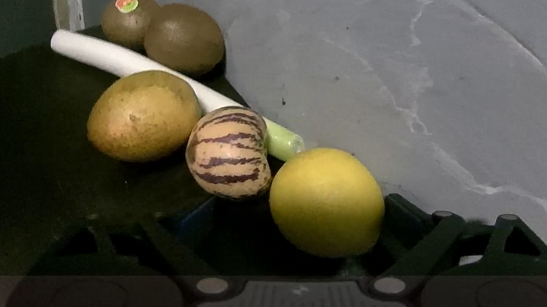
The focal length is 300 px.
Query: With y pointing up, when moving the mouse from the brownish-yellow fruit @ (143,114) to the white leek, is the vertical offset negative or positive?
Result: positive
Query: Between the white leek and the image centre, which has the smaller pixel x-coordinate, the object or the centre?
Result: the object
Query: If a grayscale depth render shows close things white and distant things black, which would be whiter, the yellow lemon or the white leek?
Result: the yellow lemon
Query: With focus locked on the white leek, does the yellow lemon sit behind the focus or in front of the focus?
Result: in front of the focus
Query: To shift the view from the yellow lemon toward the white leek, should the camera pan right or left?
Result: left
Query: If the camera panned right, would the brownish-yellow fruit @ (143,114)'s distance from the centre of the view grow?
Result: yes
